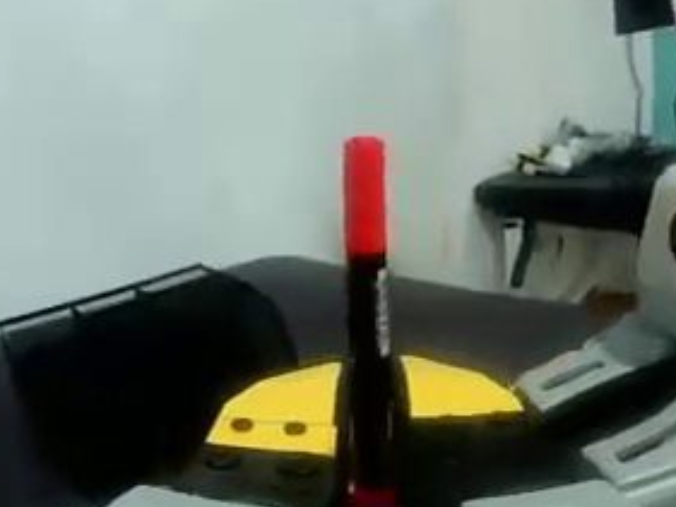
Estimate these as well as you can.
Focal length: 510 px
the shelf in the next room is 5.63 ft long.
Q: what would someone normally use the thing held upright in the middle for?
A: writing or drawing
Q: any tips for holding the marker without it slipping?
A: grip it firmly around the barrel
Q: need distance point (44, 335) to point (362, 70)
Tell me briefly.
A: Somewhere around 78.6 centimetres.
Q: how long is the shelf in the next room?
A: 5.63 ft
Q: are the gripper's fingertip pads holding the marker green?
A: no, the pads around the marker are yellow and black.
Q: How far from the camera would you say the red cap at (364, 198) is? Tell me briefly.
A: The red cap at (364, 198) sits about 11.5 centimetres away.
Q: How distant is the red cap at (364, 198) from point (39, 102)? Tell me briefly.
A: Just about 61.4 centimetres.
